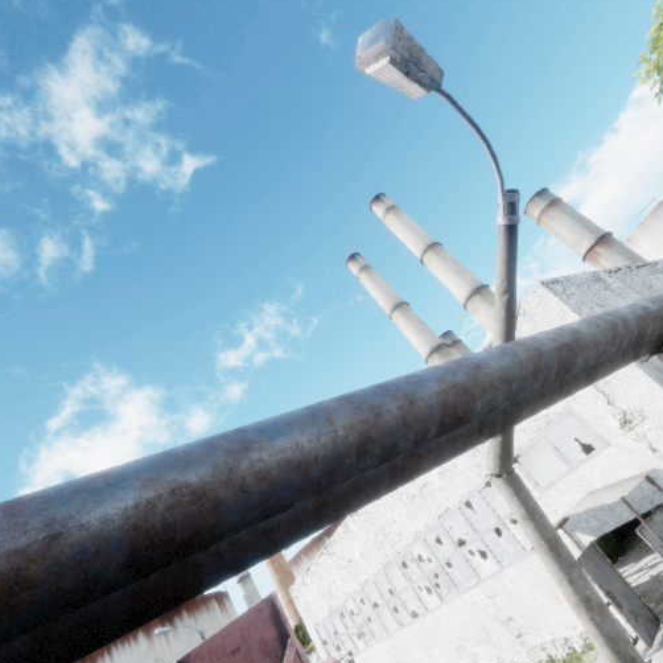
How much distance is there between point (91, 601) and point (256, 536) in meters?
1.27

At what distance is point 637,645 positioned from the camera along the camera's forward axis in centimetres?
967

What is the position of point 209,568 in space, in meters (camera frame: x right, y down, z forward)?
(-0.82, 1.61, 2.77)

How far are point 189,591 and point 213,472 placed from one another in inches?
45.8

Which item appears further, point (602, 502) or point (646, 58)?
point (602, 502)

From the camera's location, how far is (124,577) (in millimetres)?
1907

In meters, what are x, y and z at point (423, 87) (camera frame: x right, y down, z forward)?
(0.93, -2.41, 4.40)

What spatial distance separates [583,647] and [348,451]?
1403cm

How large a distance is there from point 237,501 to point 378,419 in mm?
1085

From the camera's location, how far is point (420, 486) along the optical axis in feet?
51.6

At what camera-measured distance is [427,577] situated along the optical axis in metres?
16.3

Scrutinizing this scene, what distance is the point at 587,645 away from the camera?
11.0m

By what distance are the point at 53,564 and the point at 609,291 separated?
46.8ft

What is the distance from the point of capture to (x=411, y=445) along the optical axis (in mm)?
3041

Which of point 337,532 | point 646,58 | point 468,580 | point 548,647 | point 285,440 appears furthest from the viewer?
point 468,580

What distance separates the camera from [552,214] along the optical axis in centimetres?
7461

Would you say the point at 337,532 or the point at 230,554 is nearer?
the point at 230,554

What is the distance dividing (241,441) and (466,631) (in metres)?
17.4

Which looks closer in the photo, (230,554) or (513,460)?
(230,554)

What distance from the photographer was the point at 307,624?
26.0 metres

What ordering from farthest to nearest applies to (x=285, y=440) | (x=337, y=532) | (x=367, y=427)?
1. (x=337, y=532)
2. (x=367, y=427)
3. (x=285, y=440)

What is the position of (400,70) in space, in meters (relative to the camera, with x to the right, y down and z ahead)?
(0.66, -2.43, 4.16)

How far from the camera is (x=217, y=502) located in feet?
7.00
